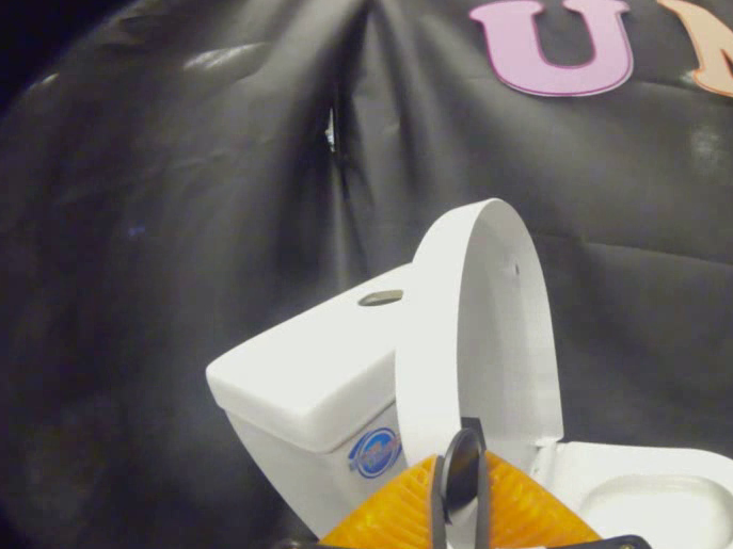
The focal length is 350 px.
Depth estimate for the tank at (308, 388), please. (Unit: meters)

Looks like 0.186 meters.

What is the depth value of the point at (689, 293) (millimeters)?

About 422 millimeters.

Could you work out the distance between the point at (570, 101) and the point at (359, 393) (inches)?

Around 26.1 inches.

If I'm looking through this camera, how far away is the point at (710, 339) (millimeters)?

About 399 millimeters from the camera.

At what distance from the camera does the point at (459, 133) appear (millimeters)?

Around 634 millimeters.

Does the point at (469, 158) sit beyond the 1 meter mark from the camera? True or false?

False

